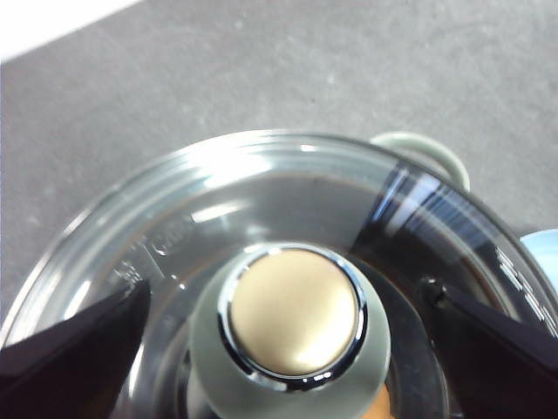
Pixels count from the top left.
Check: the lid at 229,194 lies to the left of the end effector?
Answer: yes
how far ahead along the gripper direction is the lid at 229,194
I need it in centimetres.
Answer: approximately 10.1 cm
